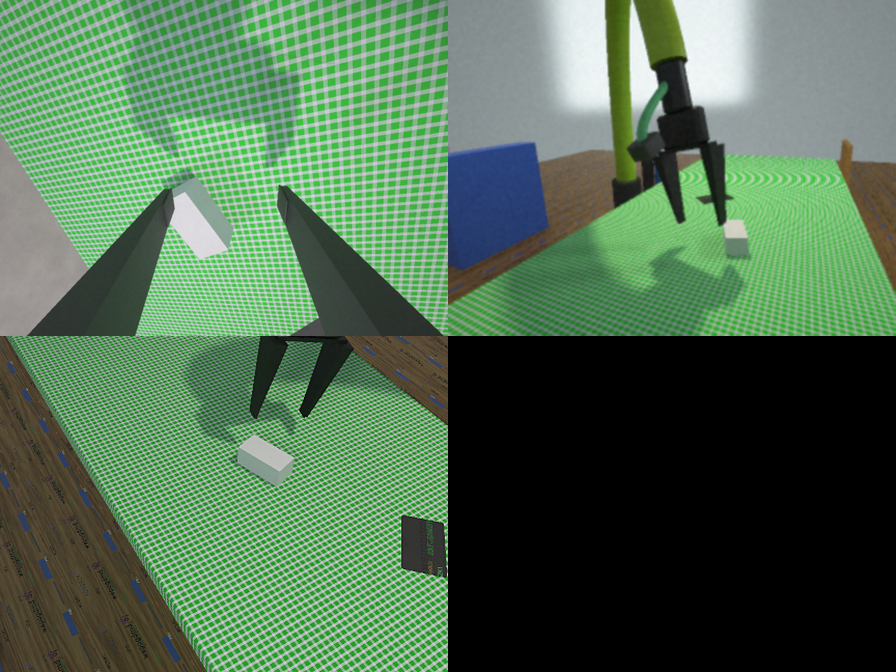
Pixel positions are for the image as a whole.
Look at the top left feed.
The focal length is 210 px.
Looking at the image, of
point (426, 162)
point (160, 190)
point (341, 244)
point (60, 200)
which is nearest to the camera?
point (341, 244)

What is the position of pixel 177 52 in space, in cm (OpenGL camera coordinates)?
(-3.5, 8.9, -15.9)

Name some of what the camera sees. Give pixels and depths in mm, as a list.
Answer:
- block (200, 219): 184 mm

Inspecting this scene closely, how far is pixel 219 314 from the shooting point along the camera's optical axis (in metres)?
0.284

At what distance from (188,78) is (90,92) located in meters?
0.096

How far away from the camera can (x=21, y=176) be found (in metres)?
0.491

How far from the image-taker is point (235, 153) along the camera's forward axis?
0.183 meters

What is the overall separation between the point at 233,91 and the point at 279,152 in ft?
0.205

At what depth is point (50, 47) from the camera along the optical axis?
178mm

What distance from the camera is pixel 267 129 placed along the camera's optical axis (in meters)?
0.169

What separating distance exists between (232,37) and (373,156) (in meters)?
0.140

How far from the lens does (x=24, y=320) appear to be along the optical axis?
1.505ft

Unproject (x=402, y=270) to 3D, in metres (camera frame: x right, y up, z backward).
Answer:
(0.172, -0.098, -0.198)

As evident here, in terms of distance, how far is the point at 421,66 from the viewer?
0.437 ft

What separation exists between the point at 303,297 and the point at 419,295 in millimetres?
111

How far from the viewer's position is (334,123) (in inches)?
6.19

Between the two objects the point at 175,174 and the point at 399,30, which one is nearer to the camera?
the point at 399,30

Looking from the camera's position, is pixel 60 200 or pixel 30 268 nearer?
pixel 60 200
